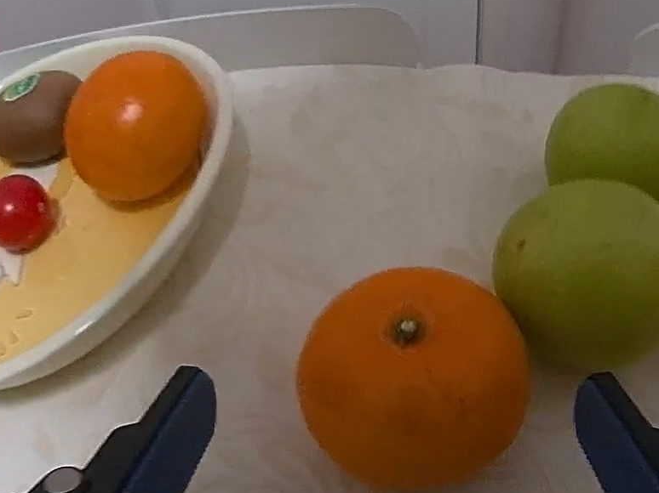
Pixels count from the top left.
Q1. open gripper how much for the large orange at x=412, y=369?
A1. roughly 5 centimetres

Q2. Estimate depth: the large orange at x=412, y=369.
A2. roughly 11 centimetres

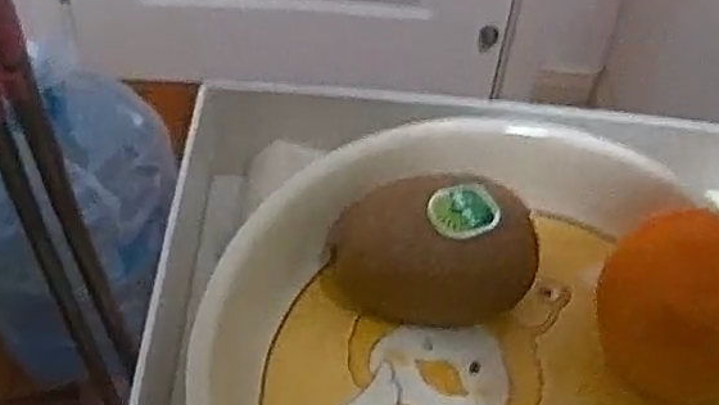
Q3. open gripper how much for the kiwi at x=443, y=250?
A3. roughly 6 centimetres

Q4. Estimate depth: the orange at x=686, y=284.
A4. roughly 20 centimetres

